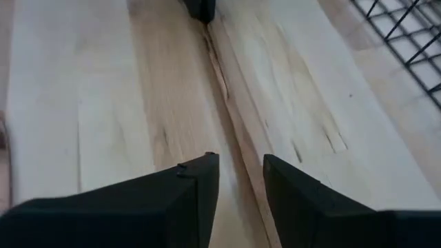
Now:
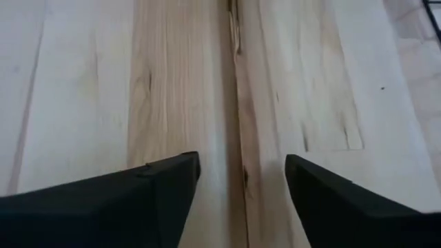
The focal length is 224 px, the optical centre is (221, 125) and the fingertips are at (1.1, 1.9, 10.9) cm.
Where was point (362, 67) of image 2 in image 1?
[330, 82]
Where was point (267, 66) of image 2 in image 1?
[253, 100]
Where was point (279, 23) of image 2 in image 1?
[253, 62]
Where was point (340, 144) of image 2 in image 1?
[327, 150]
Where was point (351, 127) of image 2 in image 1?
[332, 133]
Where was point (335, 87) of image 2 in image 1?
[311, 105]
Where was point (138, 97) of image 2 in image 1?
[159, 152]
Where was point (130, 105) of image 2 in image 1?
[154, 159]
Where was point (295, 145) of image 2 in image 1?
[291, 159]
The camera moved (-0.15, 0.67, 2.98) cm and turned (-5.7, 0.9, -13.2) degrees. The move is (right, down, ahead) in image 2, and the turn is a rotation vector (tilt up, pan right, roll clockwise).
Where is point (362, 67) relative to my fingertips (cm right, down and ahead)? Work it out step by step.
Match in image 1: (330, 82)
Lens distortion: small
Corrected for the turn = (330, 82) rotated by (5.7, -0.9, 13.2) degrees = (337, 85)
Parallax in x = 337 − 362 = -25 px
Pixels from centre = 337 − 221 = 116 px
Depth = (focal length × move right − pixels from centre × move ahead) / parallax = (224 × (-0.15) − 116 × 2.98) / (-25) = (-33.6 − 345.68) / (-25) = -379.28 / (-25) = 15.2 cm
Right of the camera = (x − centre x) × depth / focal length = (362 − 221) × 15.2 / 224 = 9.6 cm
Down from the camera = (y − centre y) × depth / focal length = (67 − 125) × 15.2 / 224 = -3.9 cm
From the fingertips = (right, down, depth) − fingertips = (9.6, -3.9, 15.2) − (1.1, 1.9, 10.9) = (8.5, -5.8, 4.3) cm
Is that point where the fingertips would close? no
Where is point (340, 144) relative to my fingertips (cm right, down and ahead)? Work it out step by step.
Match in image 1: (327, 150)
Lens distortion: small
Corrected for the turn = (327, 150) rotated by (5.7, -0.9, 13.2) degrees = (316, 150)
Parallax in x = 316 − 340 = -24 px
Pixels from centre = 316 − 221 = 95 px
Depth = (focal length × move right − pixels from centre × move ahead) / parallax = (224 × (-0.15) − 95 × 2.98) / (-24) = (-33.6 − 283.1) / (-24) = -316.7 / (-24) = 13.2 cm
Right of the camera = (x − centre x) × depth / focal length = (340 − 221) × 13.2 / 224 = 7.0 cm
Down from the camera = (y − centre y) × depth / focal length = (144 − 125) × 13.2 / 224 = 1.1 cm
From the fingertips = (right, down, depth) − fingertips = (7.0, 1.1, 13.2) − (1.1, 1.9, 10.9) = (5.9, -0.8, 2.3) cm
Is that point where the fingertips would close? no
